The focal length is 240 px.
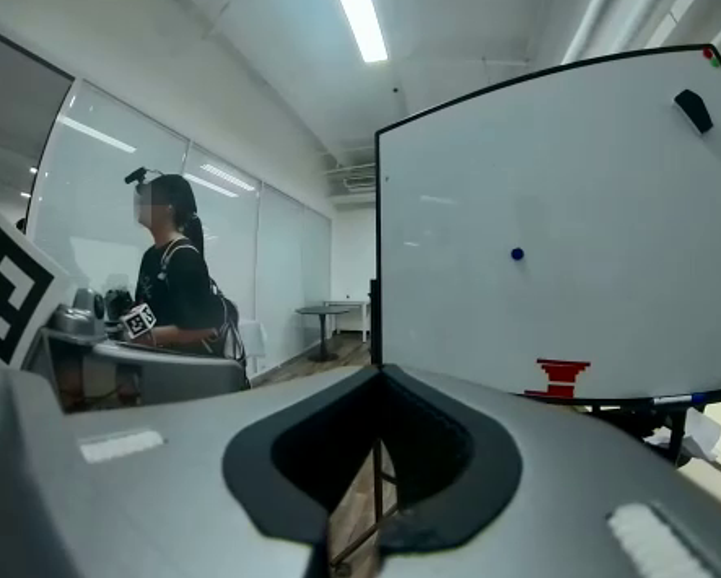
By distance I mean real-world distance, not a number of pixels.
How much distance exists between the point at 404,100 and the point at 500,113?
2493 millimetres

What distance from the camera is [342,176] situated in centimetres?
417.7

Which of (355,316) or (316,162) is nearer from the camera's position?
(316,162)

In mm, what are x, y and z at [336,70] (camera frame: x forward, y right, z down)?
(1984, -308, -2281)

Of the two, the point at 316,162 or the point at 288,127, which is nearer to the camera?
the point at 288,127

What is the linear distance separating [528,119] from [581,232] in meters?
0.348

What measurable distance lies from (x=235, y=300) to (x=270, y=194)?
4.773 feet

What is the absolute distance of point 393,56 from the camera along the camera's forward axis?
1648 mm

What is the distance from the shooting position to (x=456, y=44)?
1.388 m

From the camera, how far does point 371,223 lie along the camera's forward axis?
15.130 feet

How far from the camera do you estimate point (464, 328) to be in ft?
2.186

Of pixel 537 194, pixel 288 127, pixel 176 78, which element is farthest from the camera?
pixel 288 127

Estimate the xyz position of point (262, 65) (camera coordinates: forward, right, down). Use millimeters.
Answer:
(1911, -1127, -2337)

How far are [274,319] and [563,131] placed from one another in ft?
10.915

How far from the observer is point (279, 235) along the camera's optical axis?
324.5cm

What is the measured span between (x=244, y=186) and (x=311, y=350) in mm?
2533

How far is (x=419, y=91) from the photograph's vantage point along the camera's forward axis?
2083 mm

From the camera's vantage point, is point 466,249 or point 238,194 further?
point 238,194

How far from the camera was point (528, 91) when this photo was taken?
47.0 centimetres

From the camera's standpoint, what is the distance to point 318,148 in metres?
3.704

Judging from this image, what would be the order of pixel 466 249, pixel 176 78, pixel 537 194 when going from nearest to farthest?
pixel 537 194
pixel 466 249
pixel 176 78

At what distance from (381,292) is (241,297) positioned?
232.4 cm

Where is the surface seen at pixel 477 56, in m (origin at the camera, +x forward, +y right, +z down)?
(1.448, 1.039, -2.056)
